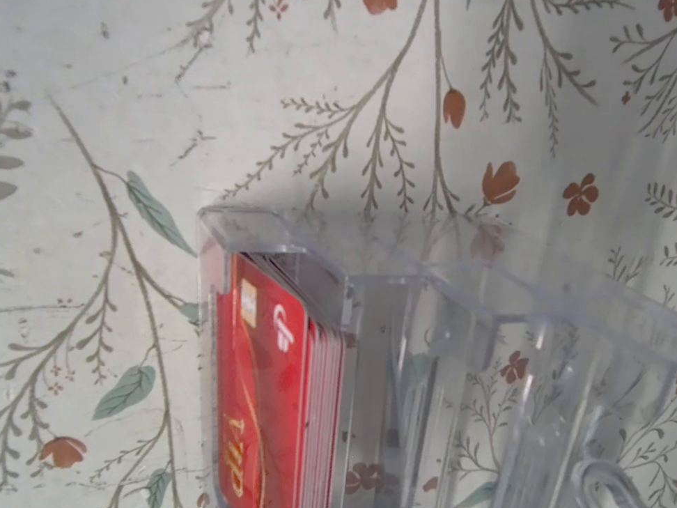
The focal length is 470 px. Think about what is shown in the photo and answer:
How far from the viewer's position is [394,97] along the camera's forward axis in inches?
6.02

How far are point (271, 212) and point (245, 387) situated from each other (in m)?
0.051

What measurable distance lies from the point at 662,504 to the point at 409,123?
30.1cm

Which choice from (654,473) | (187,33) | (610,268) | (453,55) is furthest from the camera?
(654,473)

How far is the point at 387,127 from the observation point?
6.11 inches

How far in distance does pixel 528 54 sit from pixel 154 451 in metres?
0.184

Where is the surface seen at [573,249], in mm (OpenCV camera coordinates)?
(102, -2, 193)

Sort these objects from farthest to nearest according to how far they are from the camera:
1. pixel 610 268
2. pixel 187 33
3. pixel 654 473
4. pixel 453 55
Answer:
pixel 654 473, pixel 610 268, pixel 453 55, pixel 187 33

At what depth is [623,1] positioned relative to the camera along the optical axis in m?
0.163

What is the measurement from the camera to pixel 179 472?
0.174 metres

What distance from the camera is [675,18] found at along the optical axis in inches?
6.73

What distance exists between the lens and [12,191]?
0.134 meters

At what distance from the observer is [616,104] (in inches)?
6.93

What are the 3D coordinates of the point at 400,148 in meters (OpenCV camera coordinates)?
(0.022, -0.033, 0.158)

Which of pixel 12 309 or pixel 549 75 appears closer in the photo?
pixel 12 309

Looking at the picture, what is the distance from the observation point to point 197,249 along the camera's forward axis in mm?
151

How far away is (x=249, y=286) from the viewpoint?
0.412 ft

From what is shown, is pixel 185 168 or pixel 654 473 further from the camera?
pixel 654 473

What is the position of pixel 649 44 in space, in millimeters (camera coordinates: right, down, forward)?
(118, -74, 172)

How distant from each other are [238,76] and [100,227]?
5.6 cm

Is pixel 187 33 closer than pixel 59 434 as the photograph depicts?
Yes

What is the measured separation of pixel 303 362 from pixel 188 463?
93 mm
